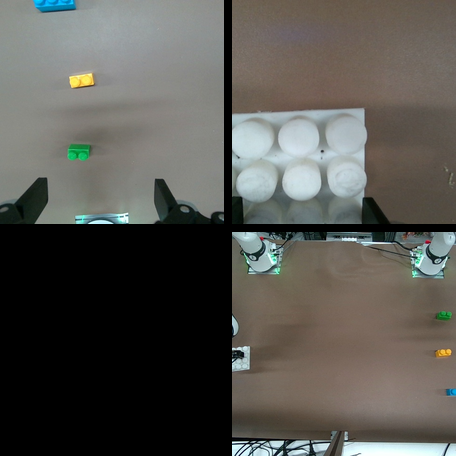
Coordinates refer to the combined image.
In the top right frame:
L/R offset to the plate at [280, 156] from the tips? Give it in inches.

left by 0.7 in

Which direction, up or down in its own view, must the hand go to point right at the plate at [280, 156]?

up

